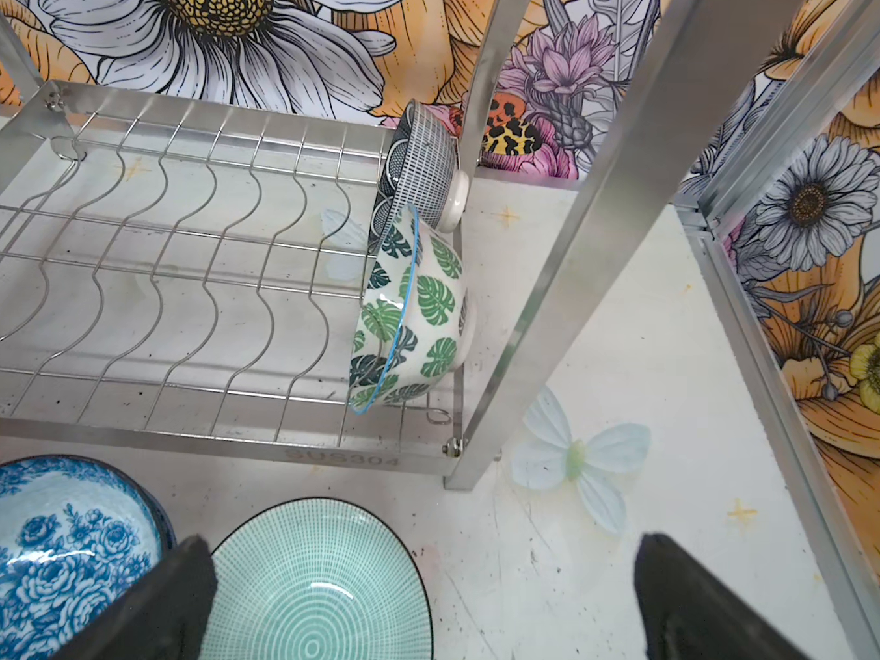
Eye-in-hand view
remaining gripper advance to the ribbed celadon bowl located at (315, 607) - 76 millimeters
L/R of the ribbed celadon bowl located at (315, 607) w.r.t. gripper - left
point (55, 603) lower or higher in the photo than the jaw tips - lower
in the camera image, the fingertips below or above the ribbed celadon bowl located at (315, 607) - above
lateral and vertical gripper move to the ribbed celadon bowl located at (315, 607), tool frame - left 54 millimeters / down 142 millimeters
